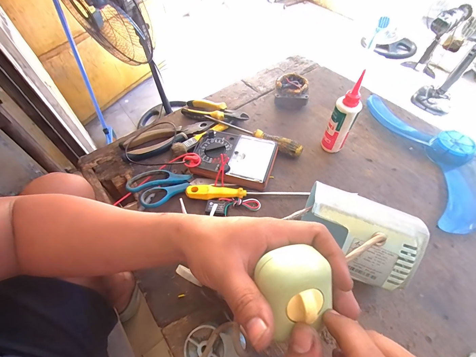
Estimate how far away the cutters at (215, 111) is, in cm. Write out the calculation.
Opposite edges: (181, 110), (247, 113)
True size across the line of sight ≈ 15.0 cm
Apparent size = √((247 − 181)² + (113 − 110)²) = 66 px
Focal length ≈ 240 px
Depth = focal length × true size / apparent size = 240 × 15.0 / 66 = 54.5 cm
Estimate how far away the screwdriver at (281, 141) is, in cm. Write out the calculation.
Opposite edges: (209, 116), (298, 156)
True size across the line of sight ≈ 20.3 cm
Apparent size = √((298 − 209)² + (156 − 116)²) = 98 px
Depth = focal length × true size / apparent size = 240 × 20.3 / 98 = 49.7 cm
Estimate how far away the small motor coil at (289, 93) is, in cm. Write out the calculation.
Opposite edges: (292, 72), (292, 109)
True size across the line of sight ≈ 8.5 cm
Apparent size = 109 − 72 = 37 px
Depth = focal length × true size / apparent size = 240 × 8.5 / 37 = 55.1 cm
